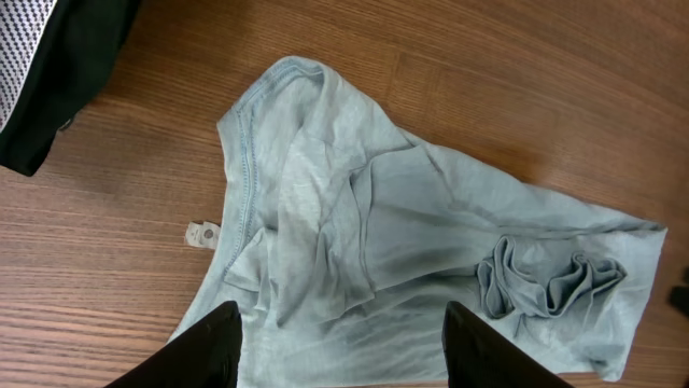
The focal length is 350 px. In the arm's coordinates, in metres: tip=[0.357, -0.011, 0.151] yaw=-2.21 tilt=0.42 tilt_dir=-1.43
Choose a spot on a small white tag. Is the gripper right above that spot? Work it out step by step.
Small white tag: pixel (201, 235)
Going straight down, the gripper lands at: (274, 205)
Gap right in the picture: about -0.049 m
Gap up in the picture: about -0.018 m
Picture right, in the arm's axes = (cos(yaw), sin(yaw)) = (cos(-2.21), sin(-2.21)) = (-0.597, -0.803)
Picture up, in the arm's axes = (-sin(yaw), cos(yaw)) = (0.803, -0.597)
Move = gap right * picture right + gap up * picture up = -0.049 * (-0.597, -0.803) + (-0.018) * (0.803, -0.597) = (0.015, 0.050) m
New position = tip + move = (0.357, -0.011) + (0.015, 0.050) = (0.372, 0.039) m
Distance to move = sqrt(0.015^2 + 0.050^2) = 0.052 m
Lined up (within 0.02 m)? 0.052 >= 0.02, so no
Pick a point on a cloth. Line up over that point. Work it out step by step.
Cloth: pixel (379, 227)
Going straight down, the gripper lands at: (274, 205)
Gap right in the picture: about 0.083 m
Gap up in the picture: about -0.022 m
Picture right, in the arm's axes = (cos(yaw), sin(yaw)) = (cos(-2.21), sin(-2.21)) = (-0.597, -0.803)
Picture up, in the arm's axes = (-sin(yaw), cos(yaw)) = (0.803, -0.597)
Move = gap right * picture right + gap up * picture up = 0.083 * (-0.597, -0.803) + (-0.022) * (0.803, -0.597) = (-0.067, -0.054) m
New position = tip + move = (0.357, -0.011) + (-0.067, -0.054) = (0.290, -0.065) m
Distance to move = sqrt((-0.067)^2 + (-0.054)^2) = 0.086 m
Lined up before the move (within 0.02 m)? 0.086 >= 0.02, so no
